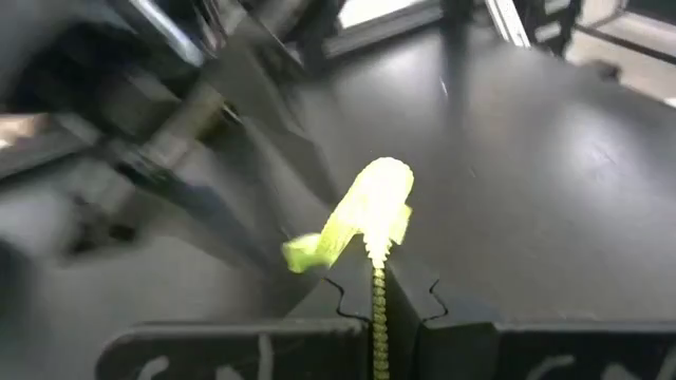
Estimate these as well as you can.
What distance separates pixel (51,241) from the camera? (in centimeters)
Roughly 28.9 centimeters from the viewpoint.
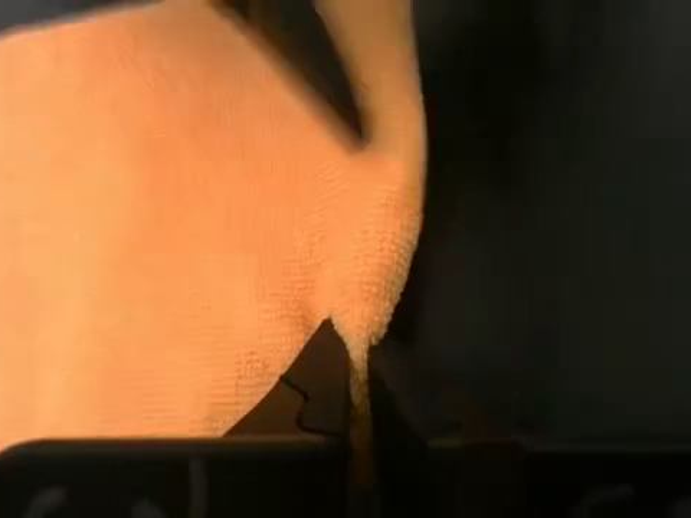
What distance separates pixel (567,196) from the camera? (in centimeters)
Roughly 12.7 centimeters from the viewpoint.
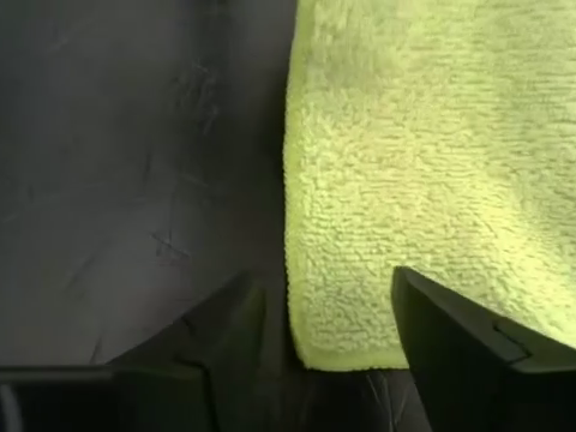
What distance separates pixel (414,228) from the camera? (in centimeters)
Roughly 13.5 centimeters from the viewpoint.
